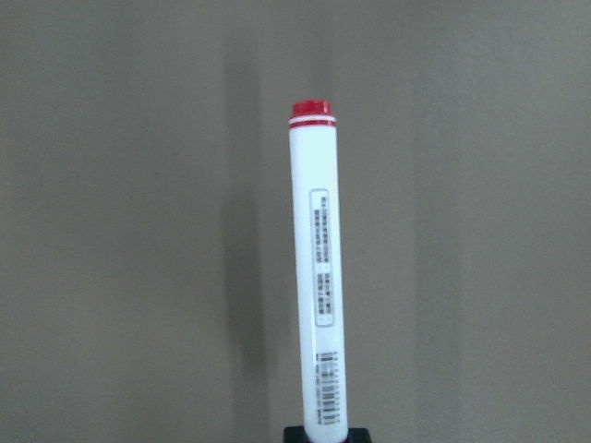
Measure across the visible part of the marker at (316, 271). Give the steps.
Actual size ≈ 1.4 cm
Edge pixels: (296, 272), (340, 270)
Size in the image = √((340 - 296)² + (272 - 270)²) = 44 px
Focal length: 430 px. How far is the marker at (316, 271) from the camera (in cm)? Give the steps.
Depth = focal length · actual size / size in the image = 430 · 1.4 / 44 = 13.7 cm
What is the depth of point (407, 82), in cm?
22.0
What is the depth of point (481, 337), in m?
0.224
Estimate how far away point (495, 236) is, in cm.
22.3
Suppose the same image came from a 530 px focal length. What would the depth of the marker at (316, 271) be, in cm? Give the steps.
Depth = focal length · actual size / size in the image = 530 · 1.4 / 44 = 16.9 cm
